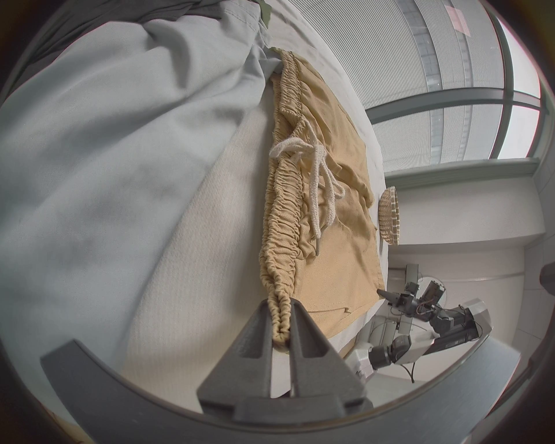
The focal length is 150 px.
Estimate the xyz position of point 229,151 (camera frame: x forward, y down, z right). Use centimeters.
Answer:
(10.6, -5.4, -3.6)

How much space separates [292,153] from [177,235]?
0.11 metres

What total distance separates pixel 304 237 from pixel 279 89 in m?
0.16

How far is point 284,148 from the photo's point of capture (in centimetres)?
11.2

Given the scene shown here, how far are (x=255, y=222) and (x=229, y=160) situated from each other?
52 mm

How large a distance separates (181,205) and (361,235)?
32.1 centimetres

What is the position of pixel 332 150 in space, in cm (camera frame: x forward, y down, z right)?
(20.5, -10.8, 8.4)

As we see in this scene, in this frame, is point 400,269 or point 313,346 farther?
point 400,269

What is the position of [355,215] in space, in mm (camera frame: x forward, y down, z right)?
(249, -12, 141)

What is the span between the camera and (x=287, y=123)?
0.437 ft

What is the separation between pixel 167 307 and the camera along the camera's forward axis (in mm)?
68

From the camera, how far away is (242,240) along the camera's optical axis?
11.0cm

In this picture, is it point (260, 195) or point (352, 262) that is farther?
point (352, 262)

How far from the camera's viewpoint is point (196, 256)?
85 millimetres

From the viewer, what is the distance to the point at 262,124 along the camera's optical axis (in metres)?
0.13

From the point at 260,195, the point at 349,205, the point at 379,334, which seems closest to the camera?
the point at 260,195

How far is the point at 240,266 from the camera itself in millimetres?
107

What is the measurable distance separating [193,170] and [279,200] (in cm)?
6.0

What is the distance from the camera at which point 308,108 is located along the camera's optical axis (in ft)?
0.48

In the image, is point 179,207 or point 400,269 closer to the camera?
point 179,207

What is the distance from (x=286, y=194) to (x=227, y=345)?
12.5cm

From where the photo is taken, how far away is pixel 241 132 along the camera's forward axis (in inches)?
4.51

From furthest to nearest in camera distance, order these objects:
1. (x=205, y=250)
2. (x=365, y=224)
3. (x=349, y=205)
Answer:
(x=365, y=224)
(x=349, y=205)
(x=205, y=250)
